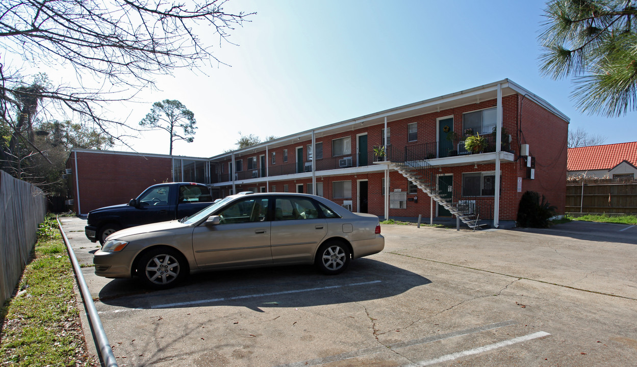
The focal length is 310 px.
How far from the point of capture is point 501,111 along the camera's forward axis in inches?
492

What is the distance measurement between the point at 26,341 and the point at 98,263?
1.59 metres

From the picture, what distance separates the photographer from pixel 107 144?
410cm

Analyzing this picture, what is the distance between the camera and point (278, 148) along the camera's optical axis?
2698 centimetres

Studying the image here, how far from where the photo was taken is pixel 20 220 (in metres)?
6.03

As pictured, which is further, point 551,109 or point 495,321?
point 551,109

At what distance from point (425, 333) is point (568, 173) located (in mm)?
31138

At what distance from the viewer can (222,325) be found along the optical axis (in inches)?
141

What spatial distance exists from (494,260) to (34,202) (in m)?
13.4

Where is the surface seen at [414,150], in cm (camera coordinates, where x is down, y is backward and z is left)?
(-174, -1667, -509)

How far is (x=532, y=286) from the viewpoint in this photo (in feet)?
16.3

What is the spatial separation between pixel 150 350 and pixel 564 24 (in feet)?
27.3

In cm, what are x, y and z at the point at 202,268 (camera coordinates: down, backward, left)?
(133, -490, 181)

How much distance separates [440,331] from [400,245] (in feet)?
17.8

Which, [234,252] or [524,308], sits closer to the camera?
[524,308]

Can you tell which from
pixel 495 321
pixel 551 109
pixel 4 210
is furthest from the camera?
pixel 551 109

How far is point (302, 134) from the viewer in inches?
835

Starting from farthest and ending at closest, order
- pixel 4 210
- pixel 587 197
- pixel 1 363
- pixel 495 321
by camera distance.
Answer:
1. pixel 587 197
2. pixel 4 210
3. pixel 495 321
4. pixel 1 363

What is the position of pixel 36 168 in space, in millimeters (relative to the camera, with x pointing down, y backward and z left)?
(-407, -8508, 7634)

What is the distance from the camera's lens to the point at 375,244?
19.1 ft

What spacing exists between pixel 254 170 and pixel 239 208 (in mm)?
24597

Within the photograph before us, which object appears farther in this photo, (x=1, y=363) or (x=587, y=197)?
(x=587, y=197)

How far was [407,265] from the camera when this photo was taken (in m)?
6.35
